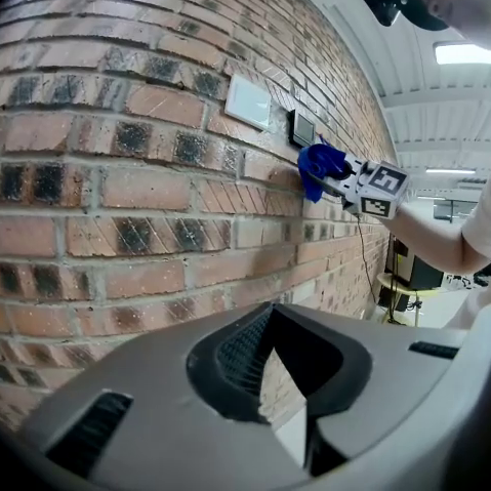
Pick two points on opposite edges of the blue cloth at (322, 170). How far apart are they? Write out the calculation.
Actual size ≈ 8.8 cm
Edge pixels: (301, 177), (343, 165)
Size in pixels = √((343 - 301)² + (177 - 165)²) = 44 px
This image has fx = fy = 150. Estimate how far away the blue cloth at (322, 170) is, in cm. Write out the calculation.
Depth = focal length × actual size / size in pixels = 150 × 8.8 / 44 = 30.0 cm
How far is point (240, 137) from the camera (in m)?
0.244
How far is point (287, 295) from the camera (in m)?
0.379
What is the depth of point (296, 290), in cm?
40.5
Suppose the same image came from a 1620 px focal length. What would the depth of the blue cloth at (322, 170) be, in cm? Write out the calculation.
Depth = focal length × actual size / size in pixels = 1620 × 8.8 / 44 = 324.0 cm
